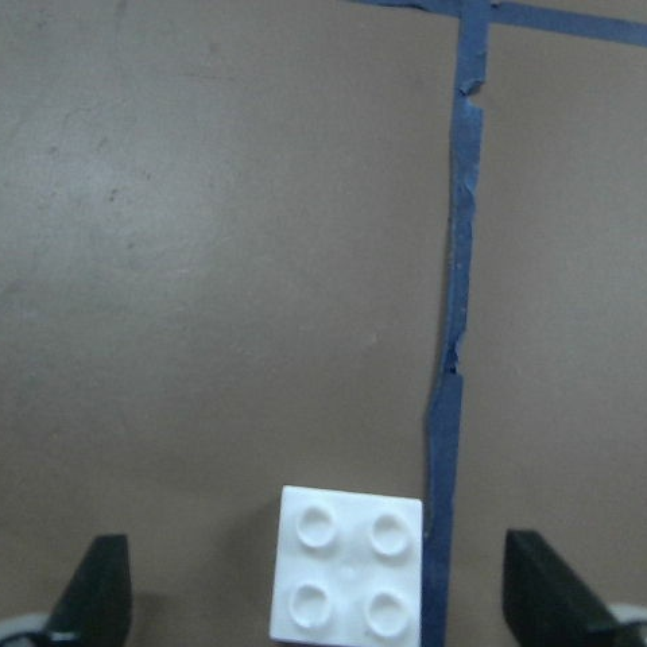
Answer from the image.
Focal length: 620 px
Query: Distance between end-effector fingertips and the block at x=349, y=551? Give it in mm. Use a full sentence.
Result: The block at x=349, y=551 is located 27 millimeters from the end effector's fingertips.
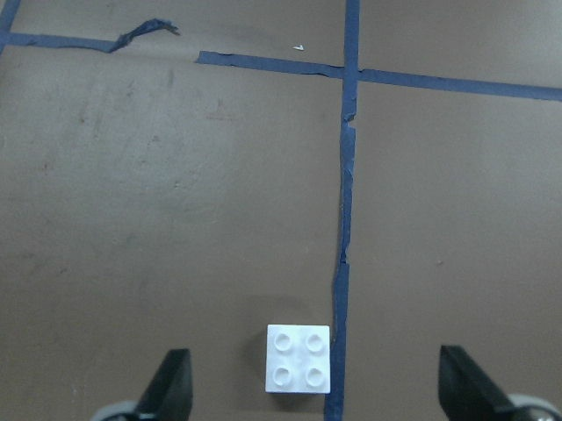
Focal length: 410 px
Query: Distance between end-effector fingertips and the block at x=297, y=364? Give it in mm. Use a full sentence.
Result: The block at x=297, y=364 is located 44 millimeters from the end effector's fingertips.
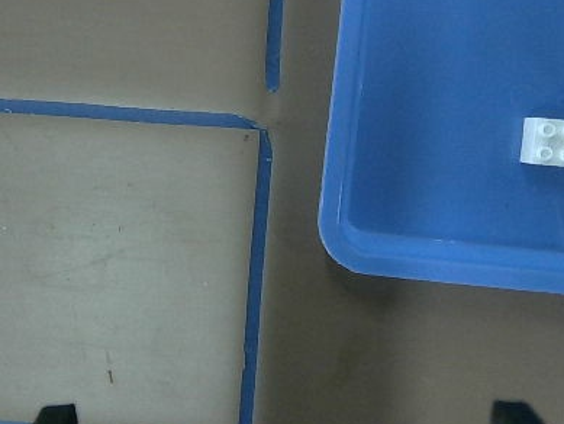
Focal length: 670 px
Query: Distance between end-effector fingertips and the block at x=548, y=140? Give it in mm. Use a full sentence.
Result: The block at x=548, y=140 is located 367 millimeters from the end effector's fingertips.
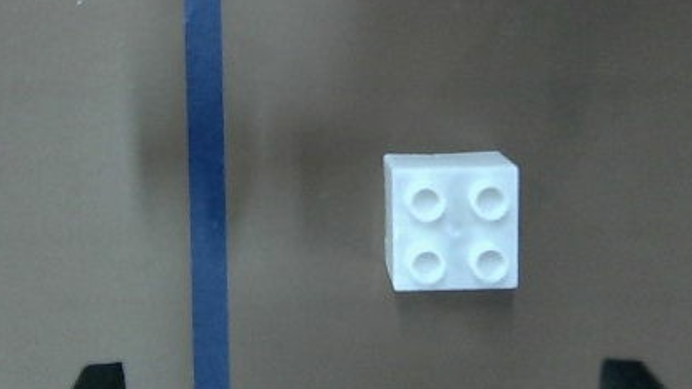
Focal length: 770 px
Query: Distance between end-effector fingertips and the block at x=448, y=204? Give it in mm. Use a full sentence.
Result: The block at x=448, y=204 is located 49 millimeters from the end effector's fingertips.
